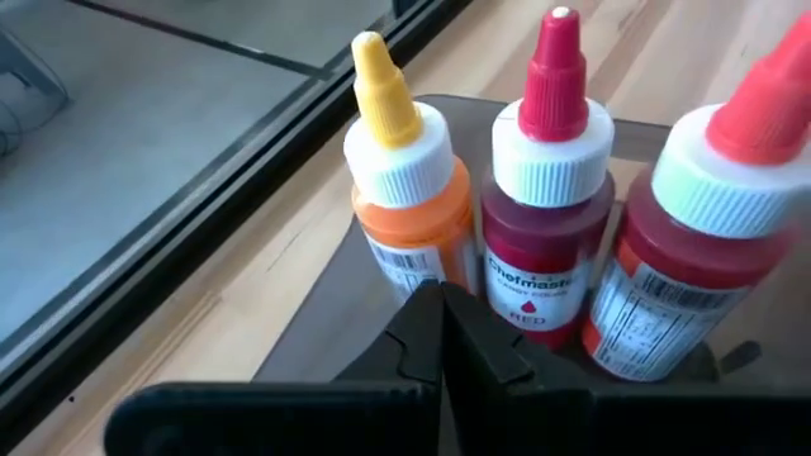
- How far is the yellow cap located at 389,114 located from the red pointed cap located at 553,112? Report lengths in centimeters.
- 3.6 cm
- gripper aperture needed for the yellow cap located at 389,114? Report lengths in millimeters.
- 11 mm
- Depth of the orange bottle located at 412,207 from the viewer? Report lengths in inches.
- 4.2 in
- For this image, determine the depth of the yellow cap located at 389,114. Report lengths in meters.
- 0.095 m
